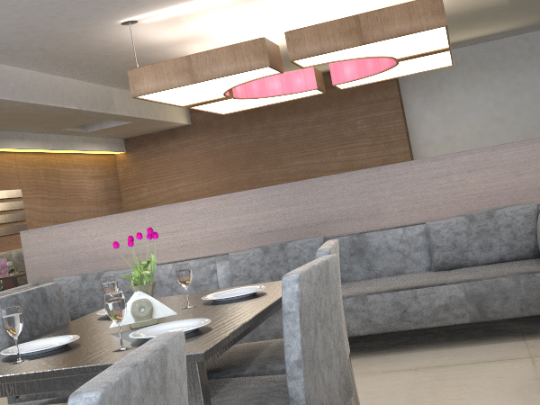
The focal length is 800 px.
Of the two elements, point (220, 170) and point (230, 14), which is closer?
point (230, 14)

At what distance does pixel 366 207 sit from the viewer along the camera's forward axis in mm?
5109

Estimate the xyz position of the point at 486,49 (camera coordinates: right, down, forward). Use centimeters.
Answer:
(293, -209, 1099)

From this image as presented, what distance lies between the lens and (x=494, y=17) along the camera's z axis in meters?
9.17

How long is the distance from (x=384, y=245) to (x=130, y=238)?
275cm

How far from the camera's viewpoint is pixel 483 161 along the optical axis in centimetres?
493

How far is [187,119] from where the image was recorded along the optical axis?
11398mm

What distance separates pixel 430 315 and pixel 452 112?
7338mm

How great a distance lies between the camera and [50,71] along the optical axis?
24.6ft

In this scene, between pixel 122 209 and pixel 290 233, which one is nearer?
pixel 290 233

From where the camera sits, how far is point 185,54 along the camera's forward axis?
7918mm

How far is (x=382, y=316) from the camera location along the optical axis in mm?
4290

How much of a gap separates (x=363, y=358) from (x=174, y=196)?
24.9ft

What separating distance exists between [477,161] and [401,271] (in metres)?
0.81

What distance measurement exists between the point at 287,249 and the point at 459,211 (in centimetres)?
107

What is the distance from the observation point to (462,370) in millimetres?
3789

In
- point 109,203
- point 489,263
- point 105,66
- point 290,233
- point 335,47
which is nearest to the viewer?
point 489,263

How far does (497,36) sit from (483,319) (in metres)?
7.29

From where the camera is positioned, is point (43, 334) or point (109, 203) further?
point (109, 203)

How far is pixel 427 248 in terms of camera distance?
4.84 metres

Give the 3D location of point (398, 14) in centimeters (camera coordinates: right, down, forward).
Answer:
(91, -133, 566)

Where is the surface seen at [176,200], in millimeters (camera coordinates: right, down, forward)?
(-1370, -34, 11631)

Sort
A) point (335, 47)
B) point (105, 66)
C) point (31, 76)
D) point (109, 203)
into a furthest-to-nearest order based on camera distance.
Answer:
1. point (109, 203)
2. point (105, 66)
3. point (31, 76)
4. point (335, 47)
